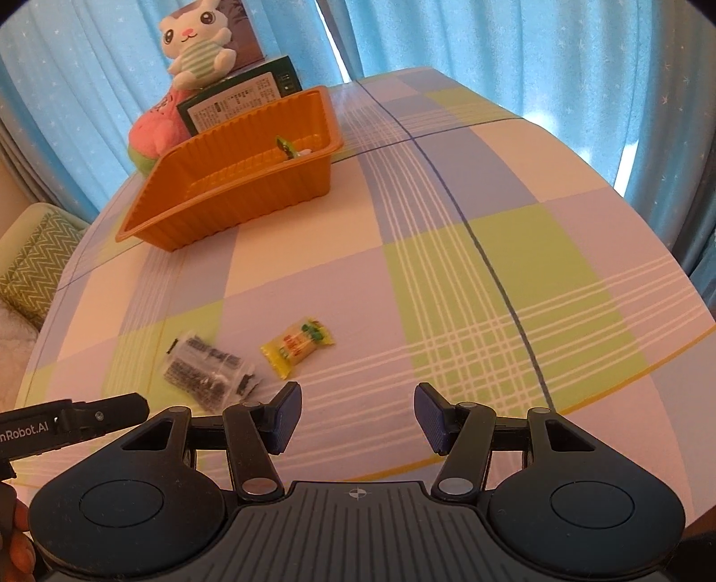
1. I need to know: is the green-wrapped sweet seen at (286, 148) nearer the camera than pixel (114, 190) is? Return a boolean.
true
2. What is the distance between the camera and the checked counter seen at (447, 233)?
~0.260m
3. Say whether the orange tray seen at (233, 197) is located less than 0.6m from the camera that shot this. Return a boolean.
true
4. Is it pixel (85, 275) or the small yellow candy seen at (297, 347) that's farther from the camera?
pixel (85, 275)
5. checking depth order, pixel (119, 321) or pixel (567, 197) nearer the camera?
pixel (567, 197)
